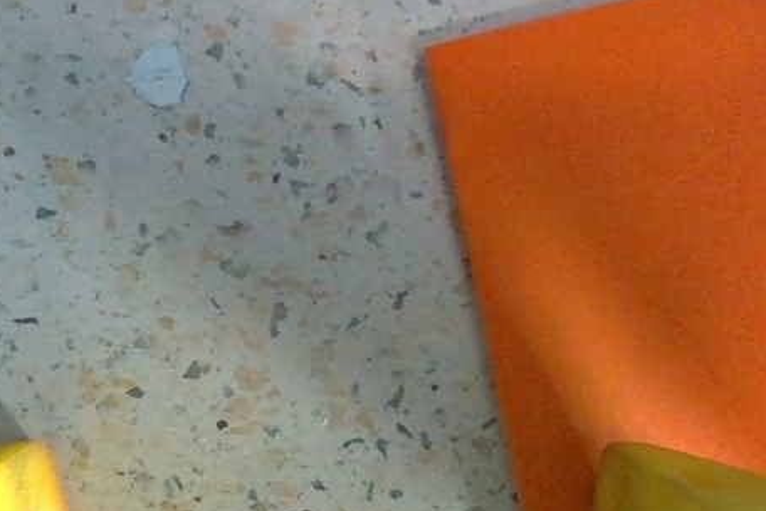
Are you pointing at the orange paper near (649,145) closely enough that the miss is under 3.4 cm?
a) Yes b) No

b)

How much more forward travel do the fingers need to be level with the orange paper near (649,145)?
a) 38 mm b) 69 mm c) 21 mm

c)

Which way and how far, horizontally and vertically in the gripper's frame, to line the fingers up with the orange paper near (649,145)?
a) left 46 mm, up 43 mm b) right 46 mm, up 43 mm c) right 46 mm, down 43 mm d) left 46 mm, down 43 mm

b)

